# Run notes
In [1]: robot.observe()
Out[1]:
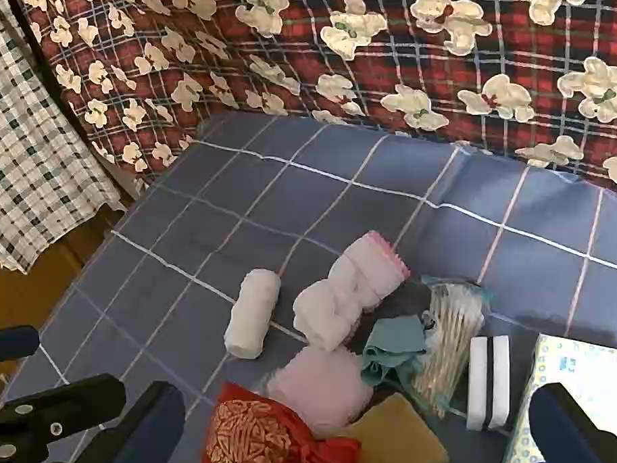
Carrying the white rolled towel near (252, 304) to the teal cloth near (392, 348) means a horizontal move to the right in the frame.
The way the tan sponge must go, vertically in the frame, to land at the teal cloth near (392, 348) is up.
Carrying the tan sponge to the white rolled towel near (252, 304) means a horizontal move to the left in the frame.
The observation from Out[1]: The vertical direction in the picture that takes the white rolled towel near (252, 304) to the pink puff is down.
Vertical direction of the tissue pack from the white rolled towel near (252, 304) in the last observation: down
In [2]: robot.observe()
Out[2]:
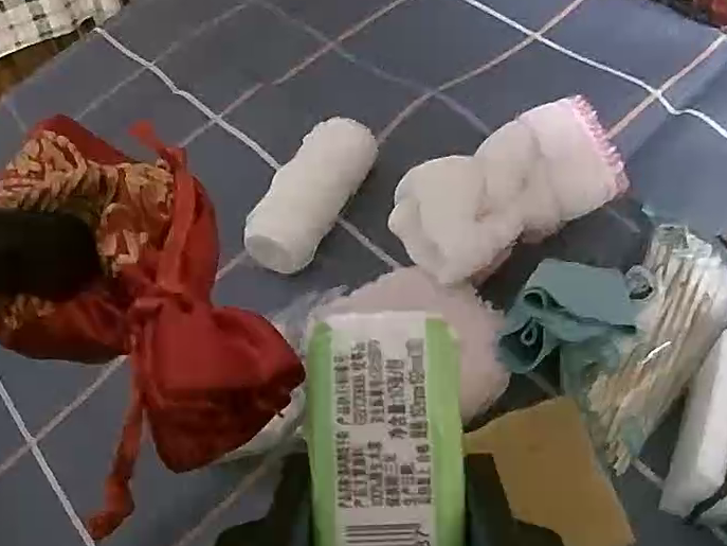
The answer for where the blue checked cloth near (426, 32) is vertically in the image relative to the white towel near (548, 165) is up.
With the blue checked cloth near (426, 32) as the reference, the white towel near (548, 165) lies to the right in the picture.
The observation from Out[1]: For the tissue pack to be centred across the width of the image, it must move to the left.
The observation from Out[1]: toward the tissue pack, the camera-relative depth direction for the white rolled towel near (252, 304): closer
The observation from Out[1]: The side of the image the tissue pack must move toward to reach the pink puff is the left.
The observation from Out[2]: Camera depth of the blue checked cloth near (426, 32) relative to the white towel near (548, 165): farther.
